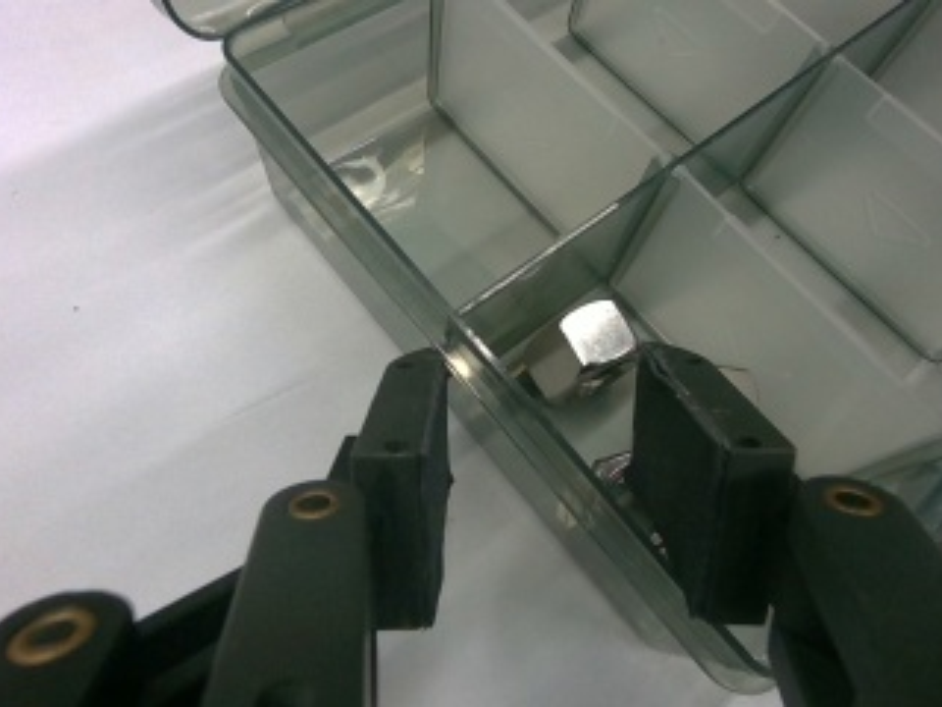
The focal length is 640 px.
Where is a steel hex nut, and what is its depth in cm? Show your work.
Pixel: (581, 352)
Endpoints: (537, 382), (625, 323)
Size in the image = √((625 - 537)² + (382 - 323)²) = 106 px
Real size ≈ 2.0 cm
Distance = focal length · real size / size in the image = 640 · 2.0 / 106 = 12.1 cm
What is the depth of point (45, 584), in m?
0.110
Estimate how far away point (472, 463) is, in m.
0.128
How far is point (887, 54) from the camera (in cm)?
15.9
